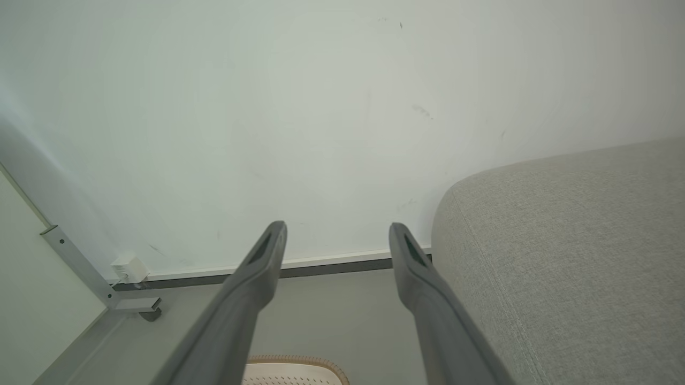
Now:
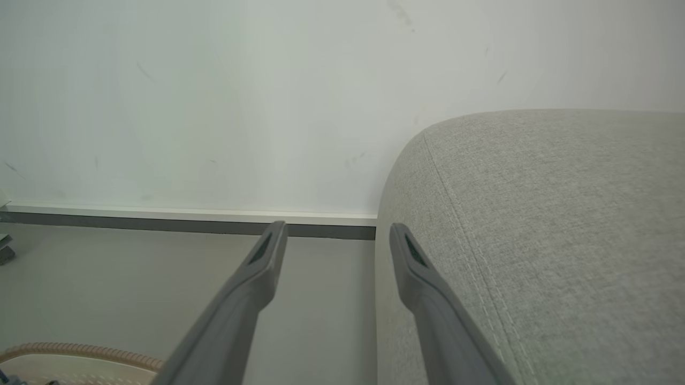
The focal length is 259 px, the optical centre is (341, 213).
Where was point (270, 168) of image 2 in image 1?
[342, 222]
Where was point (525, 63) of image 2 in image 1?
[518, 120]
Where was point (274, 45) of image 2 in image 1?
[340, 144]
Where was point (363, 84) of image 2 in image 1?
[403, 156]
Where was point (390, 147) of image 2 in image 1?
[430, 193]
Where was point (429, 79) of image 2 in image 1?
[449, 145]
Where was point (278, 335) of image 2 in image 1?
[371, 345]
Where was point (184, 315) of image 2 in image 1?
[299, 339]
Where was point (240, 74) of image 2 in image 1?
[318, 165]
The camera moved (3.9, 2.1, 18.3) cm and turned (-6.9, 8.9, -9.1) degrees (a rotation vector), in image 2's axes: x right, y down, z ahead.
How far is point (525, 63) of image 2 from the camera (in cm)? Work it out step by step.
In image 1: (518, 120)
Lens distortion: too large to triangulate
Estimated depth ~ 37.4 cm
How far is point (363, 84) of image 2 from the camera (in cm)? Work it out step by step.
In image 1: (403, 156)
Lens distortion: small
Without the rotation = (403, 156) rotated by (6.9, -8.9, 9.1) degrees = (374, 132)
Disparity in y = 132 - 84 = 48 px
Pixels from centre = 132 - 213 = -81 px
Depth = (focal length * move down - pixels from centre * move ahead) / disparity = (259 * 2.1 - (-81) * 18.3) / 48 = (543.9 - (-1482.3)) / 48 = 2026.2 / 48 = 42.2 cm
